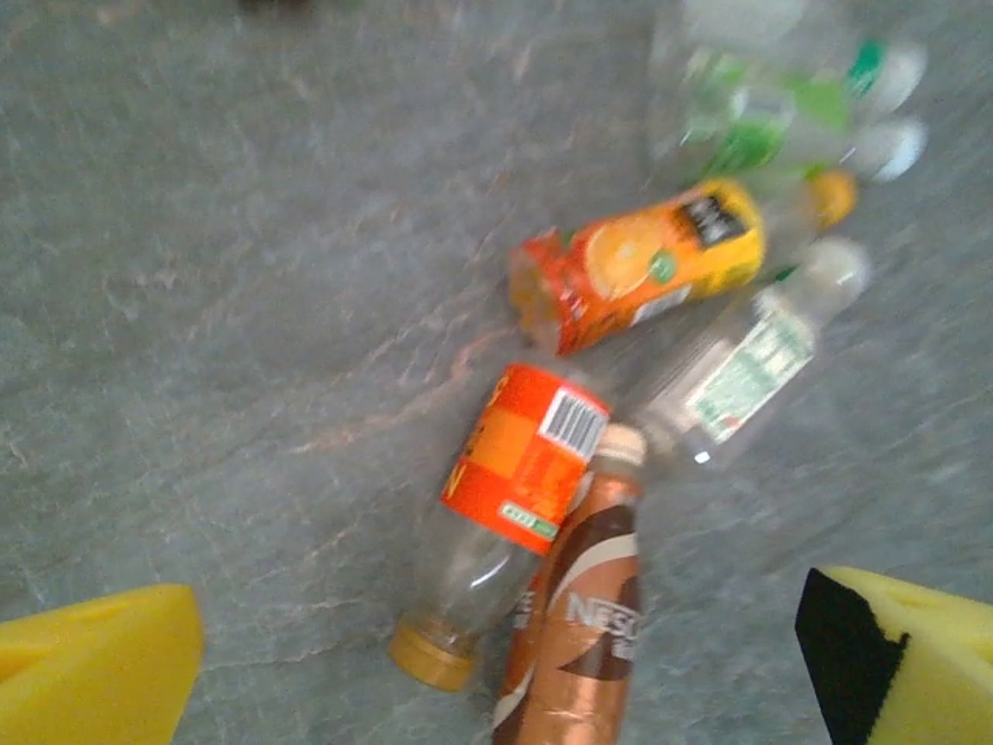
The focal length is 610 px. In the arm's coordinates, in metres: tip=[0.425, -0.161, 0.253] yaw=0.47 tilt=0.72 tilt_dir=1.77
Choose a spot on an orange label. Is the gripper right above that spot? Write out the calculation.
Orange label: at (515, 477)
Going straight down, the gripper lands at: (402, 548)
Error right in the picture ≈ 0.045 m
Error up in the picture ≈ 0.032 m
Picture right, in the arm's axes = (cos(yaw), sin(yaw)) = (cos(0.47), sin(0.47)) = (0.892, 0.453)
Picture up, in the arm's axes = (-sin(yaw), cos(yaw)) = (-0.453, 0.892)
Move = error right × picture right + error up × picture up = 0.045 × (0.892, 0.453) + 0.032 × (-0.453, 0.892) = (0.026, 0.049) m
Target = tip + move = (0.425, -0.161) + (0.026, 0.049) = (0.451, -0.112) m
Length of the move = √(0.026² + 0.049²) = 0.055 m
Lined up (within 0.02 m)? 0.055 ≥ 0.02, so no
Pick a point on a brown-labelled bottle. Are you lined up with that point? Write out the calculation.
Brown-labelled bottle: at (563, 694)
Going straight down, the gripper lands at: (402, 548)
Error right in the picture ≈ 0.065 m
Error up in the picture ≈ -0.060 m
Picture right, in the arm's axes = (cos(yaw), sin(yaw)) = (cos(0.47), sin(0.47)) = (0.892, 0.453)
Picture up, in the arm's axes = (-sin(yaw), cos(yaw)) = (-0.453, 0.892)
Move = error right × picture right + error up × picture up = 0.065 × (0.892, 0.453) + (-0.060) × (-0.453, 0.892) = (0.085, -0.024) m
Target = tip + move = (0.425, -0.161) + (0.085, -0.024) = (0.510, -0.185) m
Length of the move = √(0.085² + (-0.024)²) = 0.088 m
Lined up (within 0.02 m)? 0.088 ≥ 0.02, so no
